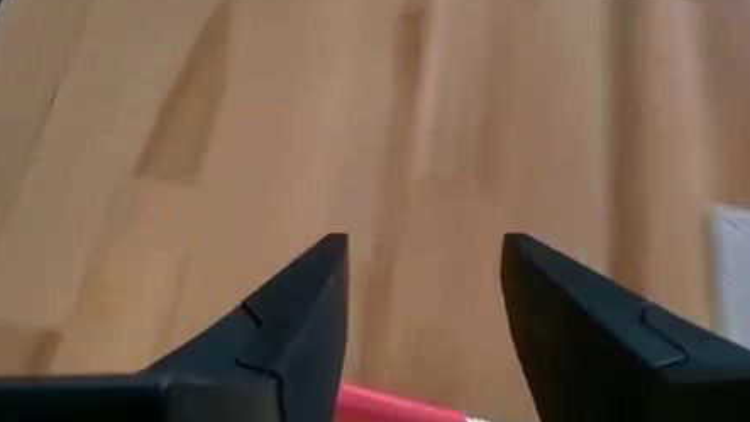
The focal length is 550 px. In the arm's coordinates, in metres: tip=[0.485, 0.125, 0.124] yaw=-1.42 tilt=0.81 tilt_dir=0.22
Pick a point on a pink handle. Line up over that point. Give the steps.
Pink handle: at (397, 410)
Spot straight below the gripper: (428, 340)
Error right in the picture ≈ -0.013 m
Error up in the picture ≈ -0.026 m
Picture right, in the arm's axes = (cos(yaw), sin(yaw)) = (cos(-1.42), sin(-1.42)) = (0.150, -0.989)
Picture up, in the arm's axes = (-sin(yaw), cos(yaw)) = (0.989, 0.150)
Move = error right · picture right + error up · picture up = -0.013 · (0.150, -0.989) + (-0.026) · (0.989, 0.150) = (-0.028, 0.009) m
Goal = tip + move = (0.485, 0.125) + (-0.028, 0.009) = (0.457, 0.134) m
Length of the move = √((-0.028)² + 0.009²) = 0.029 m
Already lined up (within 0.02 m)? 0.029 ≥ 0.02, so no
